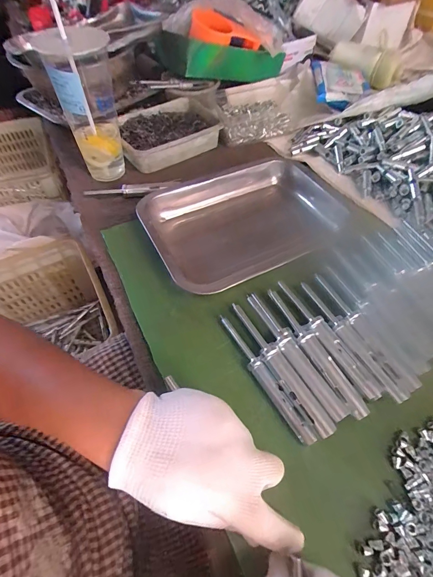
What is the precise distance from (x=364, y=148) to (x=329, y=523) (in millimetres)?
514

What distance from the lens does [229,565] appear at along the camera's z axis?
0.787 feet

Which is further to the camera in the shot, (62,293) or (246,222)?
(62,293)

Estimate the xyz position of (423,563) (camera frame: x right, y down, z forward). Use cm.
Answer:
(15.2, 20.2, 23.2)

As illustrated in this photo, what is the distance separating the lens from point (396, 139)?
0.496 metres

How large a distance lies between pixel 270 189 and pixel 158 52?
1.635 feet

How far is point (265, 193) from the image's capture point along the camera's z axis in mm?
491

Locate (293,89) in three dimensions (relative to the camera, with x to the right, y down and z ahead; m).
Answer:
(0.161, -0.416, 0.661)

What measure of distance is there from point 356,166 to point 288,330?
1.100 ft

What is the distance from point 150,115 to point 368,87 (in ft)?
1.371

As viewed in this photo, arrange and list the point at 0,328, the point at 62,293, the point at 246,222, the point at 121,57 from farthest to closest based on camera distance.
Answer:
the point at 62,293 → the point at 121,57 → the point at 246,222 → the point at 0,328

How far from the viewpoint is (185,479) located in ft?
0.688

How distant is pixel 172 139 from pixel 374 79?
49.8 centimetres

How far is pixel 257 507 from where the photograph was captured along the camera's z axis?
0.214 metres

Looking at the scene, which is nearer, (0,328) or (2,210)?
(0,328)

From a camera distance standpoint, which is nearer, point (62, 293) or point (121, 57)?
point (121, 57)

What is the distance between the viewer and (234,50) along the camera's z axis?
0.597 metres

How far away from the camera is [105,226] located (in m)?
0.447

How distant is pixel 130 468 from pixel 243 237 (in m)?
0.309

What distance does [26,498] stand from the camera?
0.239 m

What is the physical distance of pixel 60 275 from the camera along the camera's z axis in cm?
89.5

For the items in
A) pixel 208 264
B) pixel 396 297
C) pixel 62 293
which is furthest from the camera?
pixel 62 293

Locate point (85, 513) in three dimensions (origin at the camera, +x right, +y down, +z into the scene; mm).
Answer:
(-132, 227, 319)
